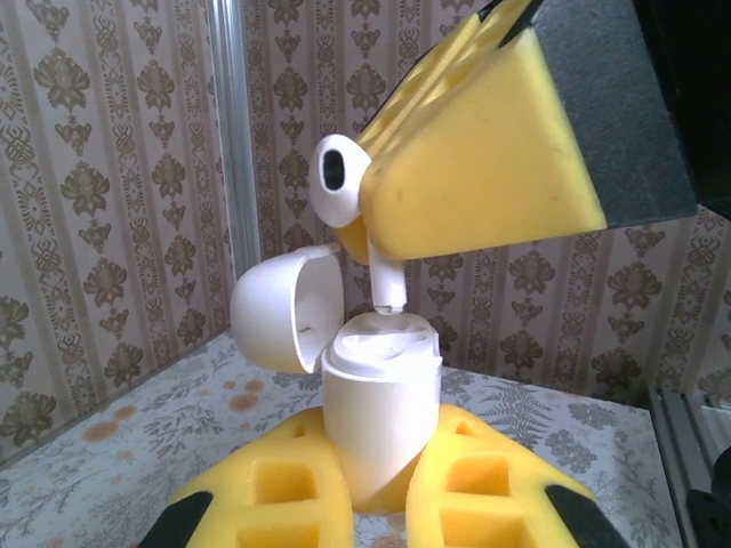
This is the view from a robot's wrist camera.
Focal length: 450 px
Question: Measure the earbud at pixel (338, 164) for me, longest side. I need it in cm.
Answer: That's around 1.5 centimeters.

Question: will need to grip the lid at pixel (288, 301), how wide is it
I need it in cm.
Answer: About 2.0 centimeters across.

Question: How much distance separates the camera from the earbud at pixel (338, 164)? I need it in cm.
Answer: Its depth is about 7.5 centimeters.

